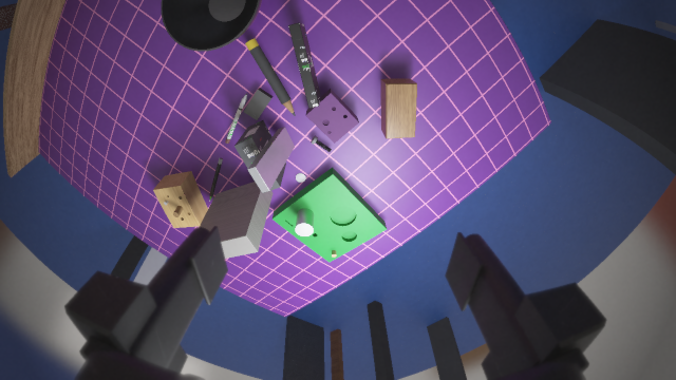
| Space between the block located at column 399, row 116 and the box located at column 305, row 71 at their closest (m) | 0.101 |
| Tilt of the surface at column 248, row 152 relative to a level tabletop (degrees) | 0 |
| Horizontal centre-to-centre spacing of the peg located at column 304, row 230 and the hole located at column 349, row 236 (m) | 0.111 |
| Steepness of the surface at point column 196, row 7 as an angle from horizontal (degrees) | 48 |
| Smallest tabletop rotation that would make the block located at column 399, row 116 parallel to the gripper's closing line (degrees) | 85 |
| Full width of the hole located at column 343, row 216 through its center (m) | 0.054 |
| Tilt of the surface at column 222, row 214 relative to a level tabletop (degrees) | 90 |
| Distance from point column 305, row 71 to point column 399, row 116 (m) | 0.166 |
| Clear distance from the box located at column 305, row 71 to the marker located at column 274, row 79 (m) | 0.034 |
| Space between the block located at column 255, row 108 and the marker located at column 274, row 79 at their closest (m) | 0.008 |
